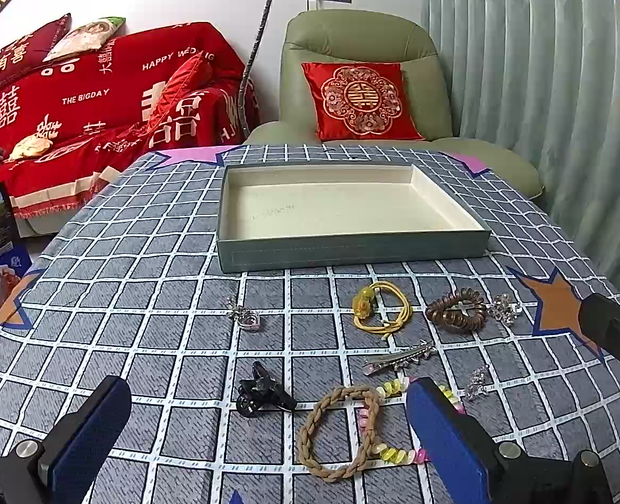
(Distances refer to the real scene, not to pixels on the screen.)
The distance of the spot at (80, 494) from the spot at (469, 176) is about 69 centimeters.
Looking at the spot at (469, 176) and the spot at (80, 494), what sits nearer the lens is the spot at (80, 494).
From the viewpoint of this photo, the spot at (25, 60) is 113 centimeters away.
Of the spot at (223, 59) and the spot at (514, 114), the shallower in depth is the spot at (514, 114).
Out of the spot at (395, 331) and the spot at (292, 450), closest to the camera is the spot at (292, 450).
